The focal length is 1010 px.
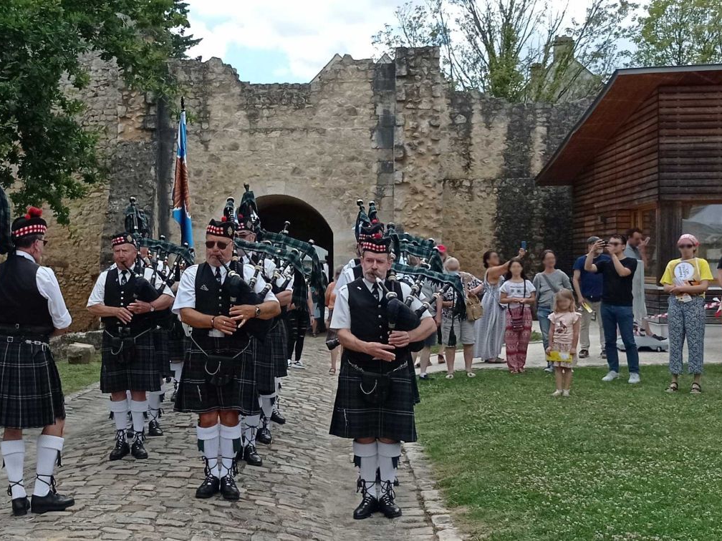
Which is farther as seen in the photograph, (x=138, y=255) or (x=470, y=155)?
(x=470, y=155)

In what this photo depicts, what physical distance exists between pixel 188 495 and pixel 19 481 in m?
1.07

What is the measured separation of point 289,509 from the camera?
6.35 m

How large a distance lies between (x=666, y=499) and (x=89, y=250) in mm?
17295

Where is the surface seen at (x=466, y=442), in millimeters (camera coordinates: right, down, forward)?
(846, 1405, 8434)

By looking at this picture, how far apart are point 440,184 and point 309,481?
14.8m

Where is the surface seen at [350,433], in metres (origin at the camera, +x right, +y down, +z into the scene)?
(-0.07, 0.96, 6.02)

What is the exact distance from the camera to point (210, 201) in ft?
68.9

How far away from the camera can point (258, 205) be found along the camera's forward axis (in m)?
22.6

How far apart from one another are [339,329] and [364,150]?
1549 centimetres

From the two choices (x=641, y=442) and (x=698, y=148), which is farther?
(x=698, y=148)

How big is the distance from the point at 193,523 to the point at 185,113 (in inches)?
307

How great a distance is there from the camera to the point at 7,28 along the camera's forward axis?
33.0ft

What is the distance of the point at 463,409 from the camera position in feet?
33.1

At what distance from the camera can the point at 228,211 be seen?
33.7 feet

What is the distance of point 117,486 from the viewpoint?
652cm

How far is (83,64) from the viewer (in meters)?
19.7

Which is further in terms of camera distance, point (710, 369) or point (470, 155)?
point (470, 155)

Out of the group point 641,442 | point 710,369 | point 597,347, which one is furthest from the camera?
point 597,347

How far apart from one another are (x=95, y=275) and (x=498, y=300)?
11290mm

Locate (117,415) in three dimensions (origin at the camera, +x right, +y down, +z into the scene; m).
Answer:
(-1.87, 1.12, 7.63)

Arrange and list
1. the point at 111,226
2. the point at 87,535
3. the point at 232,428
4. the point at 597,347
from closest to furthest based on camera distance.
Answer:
the point at 87,535, the point at 232,428, the point at 597,347, the point at 111,226

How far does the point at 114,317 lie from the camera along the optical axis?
756cm
